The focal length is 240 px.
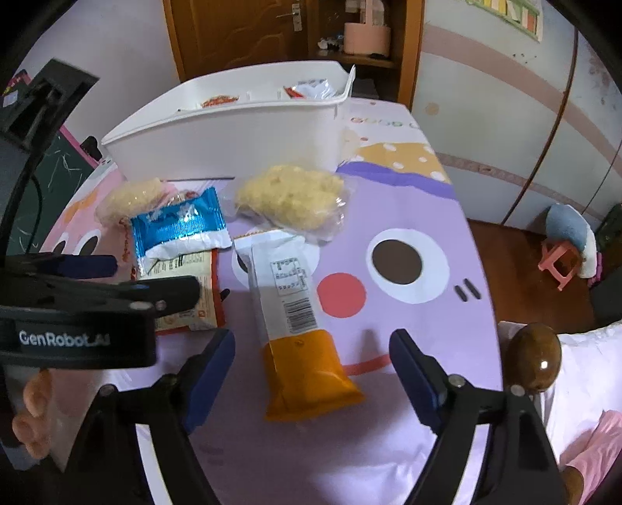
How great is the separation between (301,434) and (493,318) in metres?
0.156

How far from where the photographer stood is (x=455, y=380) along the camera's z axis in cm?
6.9

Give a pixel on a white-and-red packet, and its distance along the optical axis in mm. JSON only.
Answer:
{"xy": [311, 88], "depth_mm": 244}

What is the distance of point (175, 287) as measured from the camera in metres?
0.103

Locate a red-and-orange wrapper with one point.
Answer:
[220, 102]

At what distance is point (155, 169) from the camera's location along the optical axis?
22.7cm

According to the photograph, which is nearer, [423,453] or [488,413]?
[488,413]

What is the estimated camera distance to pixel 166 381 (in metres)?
0.067

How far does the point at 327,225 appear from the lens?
18.0 cm

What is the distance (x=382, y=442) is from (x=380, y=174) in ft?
0.768

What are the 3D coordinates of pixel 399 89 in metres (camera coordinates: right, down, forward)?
(0.301, -0.607, 0.601)

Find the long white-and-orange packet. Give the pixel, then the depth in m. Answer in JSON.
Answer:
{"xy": [296, 311], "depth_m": 0.130}

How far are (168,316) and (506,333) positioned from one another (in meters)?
0.511

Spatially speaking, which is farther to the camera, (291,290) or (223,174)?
(223,174)

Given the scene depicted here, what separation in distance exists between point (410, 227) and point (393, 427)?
152mm

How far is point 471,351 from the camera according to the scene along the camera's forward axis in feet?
0.419

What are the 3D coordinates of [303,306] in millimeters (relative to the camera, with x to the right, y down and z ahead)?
(-4, 22, 132)

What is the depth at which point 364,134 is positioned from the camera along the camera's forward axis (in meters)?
0.280

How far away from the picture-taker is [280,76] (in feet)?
0.989

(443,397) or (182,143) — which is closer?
(443,397)
